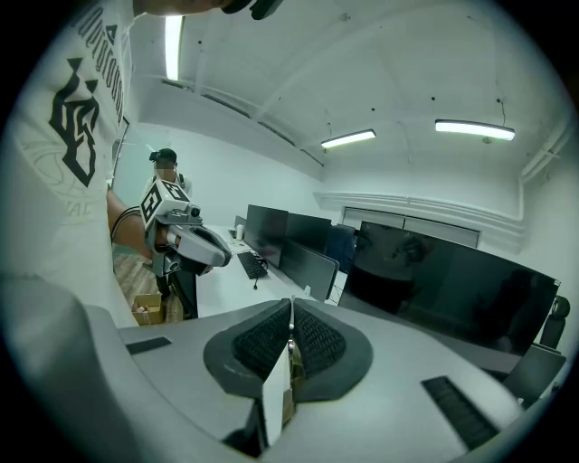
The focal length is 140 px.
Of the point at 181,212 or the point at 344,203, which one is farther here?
the point at 344,203

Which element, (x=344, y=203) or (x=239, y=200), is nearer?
(x=239, y=200)

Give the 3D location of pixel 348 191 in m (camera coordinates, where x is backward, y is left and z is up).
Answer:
(-3.624, -1.602, 1.140)

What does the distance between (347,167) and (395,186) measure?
152.0cm

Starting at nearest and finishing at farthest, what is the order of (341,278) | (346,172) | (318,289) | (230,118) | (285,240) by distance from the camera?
1. (318,289)
2. (285,240)
3. (341,278)
4. (230,118)
5. (346,172)

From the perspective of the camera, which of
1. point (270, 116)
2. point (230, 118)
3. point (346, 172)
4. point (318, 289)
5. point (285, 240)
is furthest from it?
point (346, 172)

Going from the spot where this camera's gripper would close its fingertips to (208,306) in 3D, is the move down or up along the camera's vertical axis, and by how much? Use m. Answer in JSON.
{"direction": "down", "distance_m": 0.268}

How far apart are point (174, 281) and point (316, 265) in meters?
0.673

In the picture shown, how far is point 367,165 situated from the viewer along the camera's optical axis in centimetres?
318.3

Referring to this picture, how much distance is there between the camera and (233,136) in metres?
2.589

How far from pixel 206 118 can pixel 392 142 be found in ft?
13.838

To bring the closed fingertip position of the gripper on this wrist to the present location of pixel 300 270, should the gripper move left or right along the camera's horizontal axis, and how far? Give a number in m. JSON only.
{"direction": "right", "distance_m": 0.063}

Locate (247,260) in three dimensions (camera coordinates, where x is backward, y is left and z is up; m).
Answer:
(-1.046, 0.354, -0.233)

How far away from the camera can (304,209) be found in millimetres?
4015

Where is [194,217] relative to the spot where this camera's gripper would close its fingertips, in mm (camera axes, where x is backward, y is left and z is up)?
(-120, 178, 80)

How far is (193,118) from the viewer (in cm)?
200.1

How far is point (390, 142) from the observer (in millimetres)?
2486

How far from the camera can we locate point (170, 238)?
6.86 inches

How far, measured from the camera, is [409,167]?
7.817 feet

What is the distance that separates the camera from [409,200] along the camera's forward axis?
2279mm

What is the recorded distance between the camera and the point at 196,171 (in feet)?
7.353

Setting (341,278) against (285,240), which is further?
(341,278)

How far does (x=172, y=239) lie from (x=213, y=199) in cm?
278.9

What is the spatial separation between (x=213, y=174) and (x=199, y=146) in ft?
2.221

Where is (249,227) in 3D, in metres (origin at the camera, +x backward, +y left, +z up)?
(-1.202, 0.385, 0.037)

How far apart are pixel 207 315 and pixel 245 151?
3284 mm

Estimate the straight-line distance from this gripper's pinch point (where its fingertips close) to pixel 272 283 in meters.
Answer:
0.783
